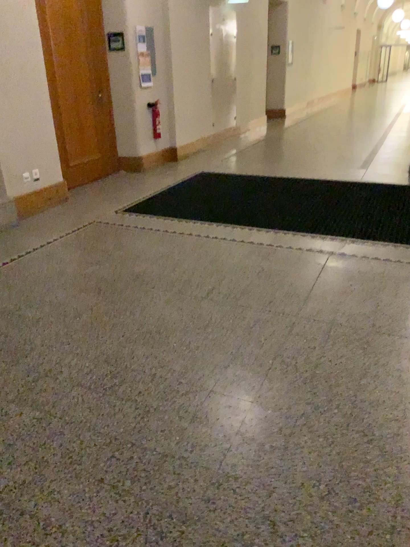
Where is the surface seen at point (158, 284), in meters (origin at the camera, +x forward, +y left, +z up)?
(3.03, 0.31, -0.11)

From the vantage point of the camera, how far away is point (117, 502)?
5.01ft

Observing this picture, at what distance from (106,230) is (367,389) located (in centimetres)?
272

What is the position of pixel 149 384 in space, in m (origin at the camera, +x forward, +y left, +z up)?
(2.09, 0.25, -0.54)

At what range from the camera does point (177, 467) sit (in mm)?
1643

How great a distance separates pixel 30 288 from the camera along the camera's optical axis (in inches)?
119

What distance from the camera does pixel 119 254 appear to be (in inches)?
139

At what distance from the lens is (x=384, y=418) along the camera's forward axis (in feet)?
6.04

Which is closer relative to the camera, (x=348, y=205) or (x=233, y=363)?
(x=233, y=363)

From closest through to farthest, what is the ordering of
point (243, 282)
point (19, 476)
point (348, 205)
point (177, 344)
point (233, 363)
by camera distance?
point (19, 476) < point (233, 363) < point (177, 344) < point (243, 282) < point (348, 205)

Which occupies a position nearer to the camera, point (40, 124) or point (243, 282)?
point (243, 282)

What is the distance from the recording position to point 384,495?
152 cm

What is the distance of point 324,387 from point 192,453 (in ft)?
2.27

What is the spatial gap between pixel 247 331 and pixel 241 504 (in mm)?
1070

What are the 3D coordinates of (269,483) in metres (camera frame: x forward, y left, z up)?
(1.58, -0.23, -0.75)

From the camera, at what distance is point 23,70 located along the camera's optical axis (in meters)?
4.26

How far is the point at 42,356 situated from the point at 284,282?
1.57m

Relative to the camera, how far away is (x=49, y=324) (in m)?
2.58

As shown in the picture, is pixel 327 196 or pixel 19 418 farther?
pixel 327 196

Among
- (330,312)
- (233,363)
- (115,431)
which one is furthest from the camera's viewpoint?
(330,312)

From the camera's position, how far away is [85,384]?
6.86 ft

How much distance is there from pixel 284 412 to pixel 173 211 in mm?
2880

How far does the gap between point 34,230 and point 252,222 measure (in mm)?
1981
